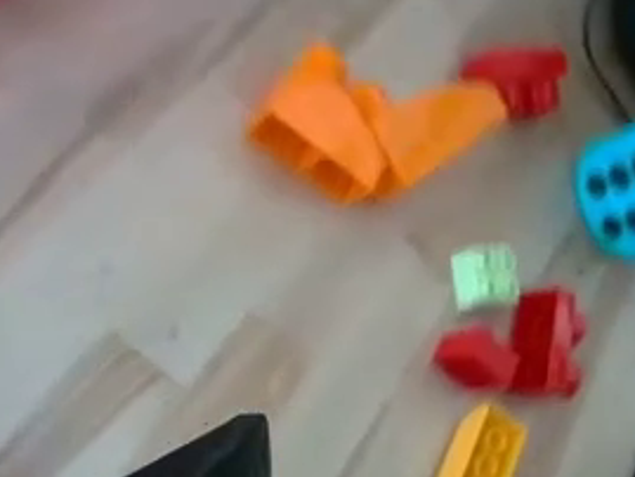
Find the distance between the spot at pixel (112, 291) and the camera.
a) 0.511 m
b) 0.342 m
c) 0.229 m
b)
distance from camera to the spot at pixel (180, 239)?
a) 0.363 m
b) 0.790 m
a)
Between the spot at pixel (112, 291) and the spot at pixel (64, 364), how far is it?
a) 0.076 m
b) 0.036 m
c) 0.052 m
b)
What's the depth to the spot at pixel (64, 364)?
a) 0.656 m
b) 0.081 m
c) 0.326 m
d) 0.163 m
c)
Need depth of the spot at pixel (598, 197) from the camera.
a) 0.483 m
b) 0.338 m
a)
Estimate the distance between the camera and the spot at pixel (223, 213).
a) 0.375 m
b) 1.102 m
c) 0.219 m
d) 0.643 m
a)
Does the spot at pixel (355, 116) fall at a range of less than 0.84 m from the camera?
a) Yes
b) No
a)
